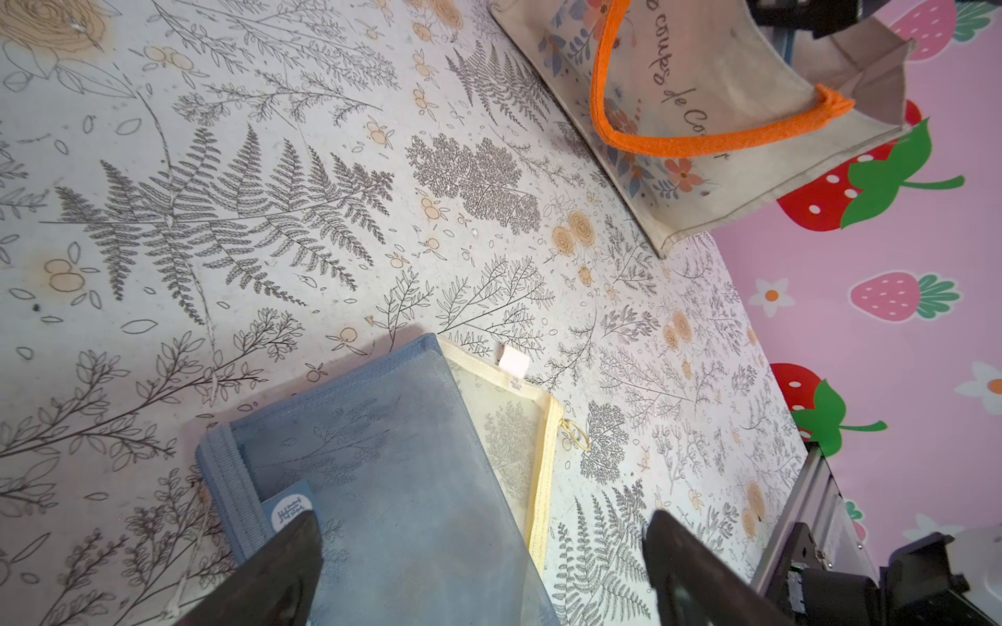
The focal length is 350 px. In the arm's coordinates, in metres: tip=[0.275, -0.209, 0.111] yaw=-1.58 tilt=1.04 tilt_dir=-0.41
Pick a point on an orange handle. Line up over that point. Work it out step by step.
Orange handle: at (836, 105)
Where the gripper would land: (376, 515)
Gap right in the image ≈ 0.220 m
Gap up in the image ≈ 0.229 m
Image right, in the arm's axes = (cos(yaw), sin(yaw)) = (cos(-1.58), sin(-1.58)) = (-0.009, -1.000)
Image up, in the arm's axes = (-sin(yaw), cos(yaw)) = (1.000, -0.009)
Move = gap right × image right + gap up × image up = 0.220 × (-0.009, -1.000) + 0.229 × (1.000, -0.009) = (0.227, -0.222) m
Target = tip + move = (0.275, -0.209) + (0.227, -0.222) = (0.502, -0.431) m
Distance to move = √(0.227² + (-0.222)²) = 0.318 m
Lined up before moving (within 0.02 m)? 0.318 ≥ 0.02, so no
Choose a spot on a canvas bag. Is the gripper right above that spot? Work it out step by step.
Canvas bag: at (697, 79)
Where the gripper would land: (376, 515)
Gap right in the image ≈ 0.177 m
Gap up in the image ≈ 0.292 m
Image right, in the arm's axes = (cos(yaw), sin(yaw)) = (cos(-1.58), sin(-1.58)) = (-0.009, -1.000)
Image up, in the arm's axes = (-sin(yaw), cos(yaw)) = (1.000, -0.009)
Move = gap right × image right + gap up × image up = 0.177 × (-0.009, -1.000) + 0.292 × (1.000, -0.009) = (0.290, -0.180) m
Target = tip + move = (0.275, -0.209) + (0.290, -0.180) = (0.565, -0.389) m
Distance to move = √(0.290² + (-0.180)²) = 0.341 m
Lined up (within 0.02 m)? 0.341 ≥ 0.02, so no
